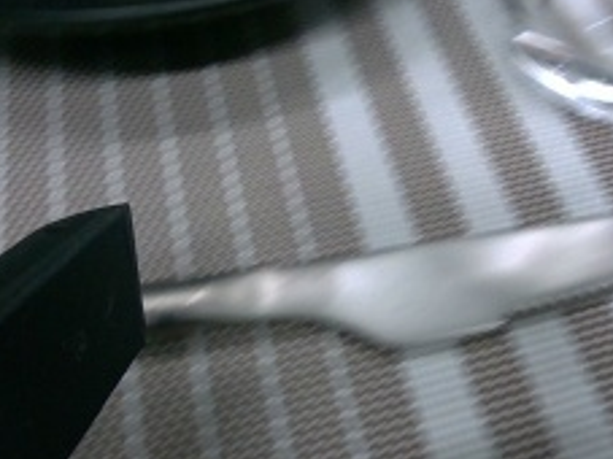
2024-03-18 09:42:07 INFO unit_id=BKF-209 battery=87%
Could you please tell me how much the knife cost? The photo can't show that.
For my depth test, please say which of the silver table knife at (449,279) and point (590,1) is the farther object. Point (590,1)
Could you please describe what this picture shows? A silver table knife lies on a striped woven surface, with a dark gripper part at the left, a dark object at the top edge and part of a clear, shiny object at the top right.
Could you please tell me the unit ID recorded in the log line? The unit ID is BKF-209.
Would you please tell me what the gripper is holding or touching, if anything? It doesn't appear to be holding anything.
